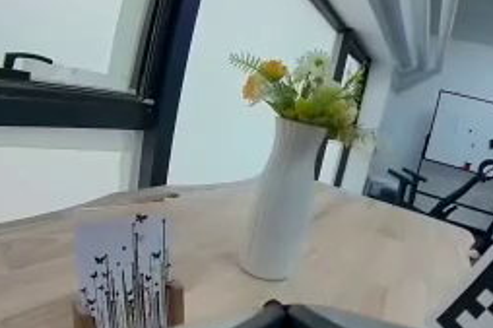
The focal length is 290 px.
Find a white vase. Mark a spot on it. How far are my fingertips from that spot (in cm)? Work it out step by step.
Where the fingertips would meet: pixel (291, 286), depth ≈ 11.0 cm
White vase: pixel (278, 224), depth ≈ 39.6 cm
Ahead = object depth − fingertip depth = 39.6 − 11.0 = 28.6 cm
Right of the fingertips ≈ 0.2 cm
Down from the fingertips ≈ 4.6 cm
Distance = √(ahead² + right² + down²) = √(28.6² + 0.2² + 4.6²) = 29.0 cm
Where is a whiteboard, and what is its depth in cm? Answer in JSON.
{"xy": [472, 131], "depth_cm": 282.4}
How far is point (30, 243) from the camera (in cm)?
33.5
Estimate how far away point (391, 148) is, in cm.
325.5
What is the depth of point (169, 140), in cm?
92.3
